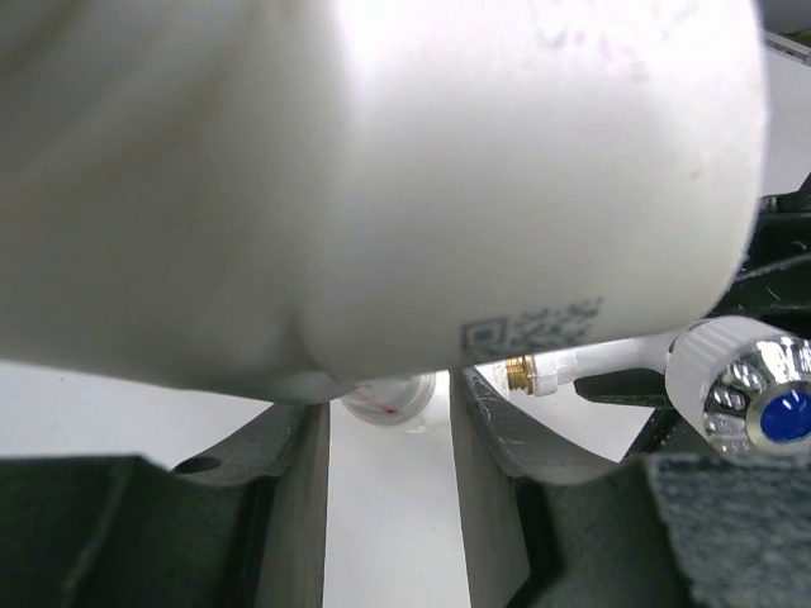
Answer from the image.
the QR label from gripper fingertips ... 0.078 m
